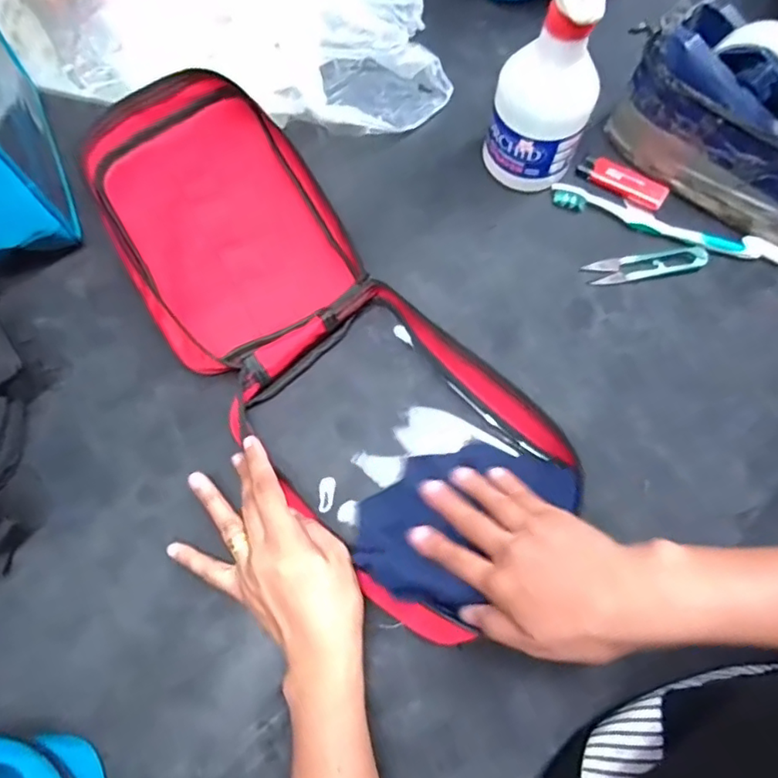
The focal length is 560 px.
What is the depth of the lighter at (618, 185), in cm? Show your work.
Edge pixels: (582, 161), (664, 202)
True size ≈ 8.2 cm
Apparent size = √((664 - 582)² + (202 - 161)²) = 92 px
Depth = focal length · true size / apparent size = 560 · 8.2 / 92 = 49.9 cm
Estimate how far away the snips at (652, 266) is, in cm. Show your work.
Edge pixels: (583, 271), (706, 251)
True size ≈ 10.7 cm
Apparent size = √((706 - 583)² + (271 - 251)²) = 125 px
Depth = focal length · true size / apparent size = 560 · 10.7 / 125 = 47.9 cm
